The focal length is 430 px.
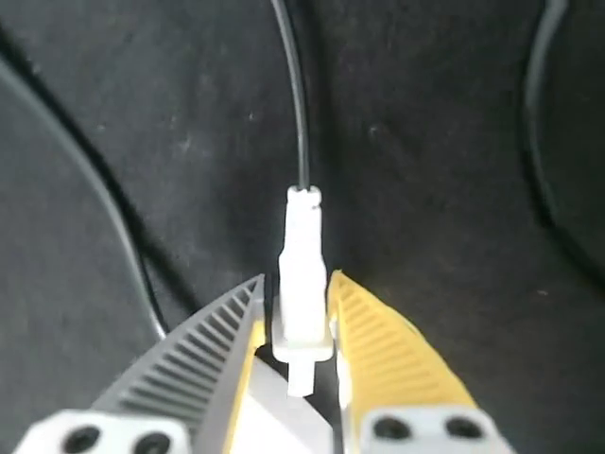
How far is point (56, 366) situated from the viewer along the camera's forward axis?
0.137m

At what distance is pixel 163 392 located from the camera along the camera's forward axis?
0.273 ft

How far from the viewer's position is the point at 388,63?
98 millimetres

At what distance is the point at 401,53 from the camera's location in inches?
3.83

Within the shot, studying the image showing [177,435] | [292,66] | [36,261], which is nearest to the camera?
[177,435]

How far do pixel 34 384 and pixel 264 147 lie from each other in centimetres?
11.1

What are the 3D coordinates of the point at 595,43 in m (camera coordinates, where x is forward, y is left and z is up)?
(0.097, -0.069, 0.040)

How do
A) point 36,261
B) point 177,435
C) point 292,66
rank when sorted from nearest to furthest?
point 177,435 < point 292,66 < point 36,261

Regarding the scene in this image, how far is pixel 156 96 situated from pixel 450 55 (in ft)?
0.223

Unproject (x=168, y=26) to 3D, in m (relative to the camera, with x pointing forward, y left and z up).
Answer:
(0.094, 0.027, 0.043)

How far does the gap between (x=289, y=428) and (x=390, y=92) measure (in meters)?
0.096

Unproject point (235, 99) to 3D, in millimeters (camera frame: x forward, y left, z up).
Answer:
(101, 13, 29)

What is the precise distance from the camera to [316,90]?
0.101 metres

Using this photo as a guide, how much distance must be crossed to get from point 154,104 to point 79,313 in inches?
2.68

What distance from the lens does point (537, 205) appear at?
0.374ft

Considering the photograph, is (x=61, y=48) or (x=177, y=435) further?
(x=61, y=48)

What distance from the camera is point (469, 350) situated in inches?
5.33

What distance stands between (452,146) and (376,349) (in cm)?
5.3

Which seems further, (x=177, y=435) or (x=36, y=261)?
(x=36, y=261)

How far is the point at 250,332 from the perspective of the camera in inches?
4.15

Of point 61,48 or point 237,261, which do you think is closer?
point 61,48

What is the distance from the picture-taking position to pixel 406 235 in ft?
0.385

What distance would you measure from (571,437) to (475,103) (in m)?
0.131
